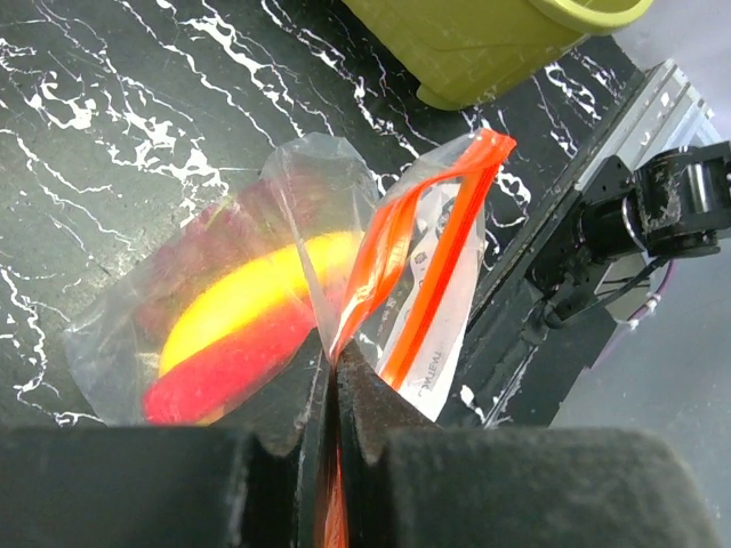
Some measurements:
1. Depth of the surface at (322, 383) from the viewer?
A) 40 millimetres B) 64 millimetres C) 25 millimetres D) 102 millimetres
D
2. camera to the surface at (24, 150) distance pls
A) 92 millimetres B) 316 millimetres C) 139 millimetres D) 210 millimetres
B
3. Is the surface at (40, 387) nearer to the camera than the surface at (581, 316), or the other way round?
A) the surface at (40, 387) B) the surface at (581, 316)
A
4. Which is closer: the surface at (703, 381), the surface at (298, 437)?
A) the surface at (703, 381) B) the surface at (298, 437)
B
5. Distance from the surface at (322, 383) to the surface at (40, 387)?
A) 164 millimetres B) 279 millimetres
B
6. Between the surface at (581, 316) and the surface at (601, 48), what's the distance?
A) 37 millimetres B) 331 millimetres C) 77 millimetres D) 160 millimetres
B
